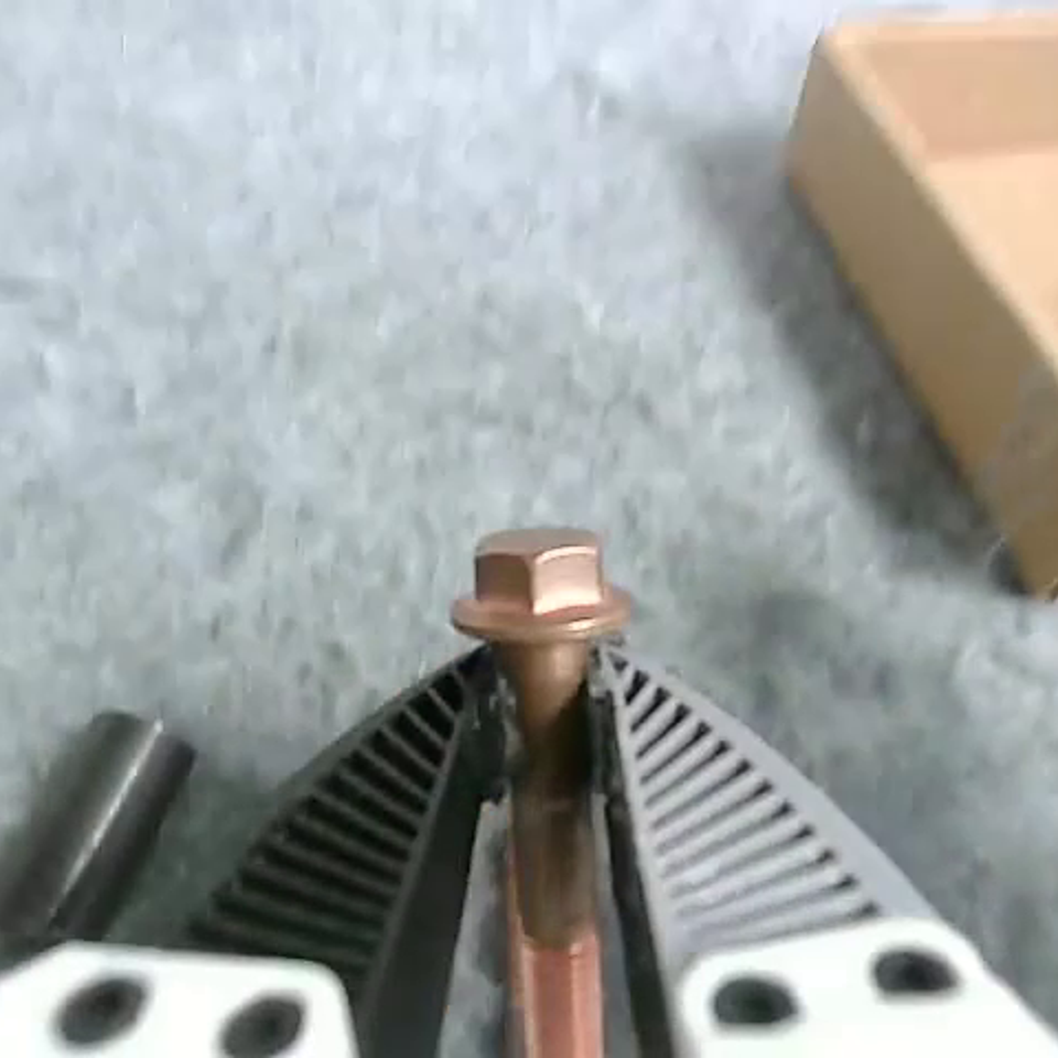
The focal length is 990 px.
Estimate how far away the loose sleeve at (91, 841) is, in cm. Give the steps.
Physical size: about 1.7 cm
Edges: (36, 815), (141, 865)
Apparent size = sqrt((141 - 36)^2 + (865 - 815)^2) = 116 px
Depth = focal length * physical size / apparent size = 990 * 1.7 / 116 = 14.5 cm
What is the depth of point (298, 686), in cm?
17.6
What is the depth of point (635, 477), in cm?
21.1
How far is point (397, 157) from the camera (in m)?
0.261
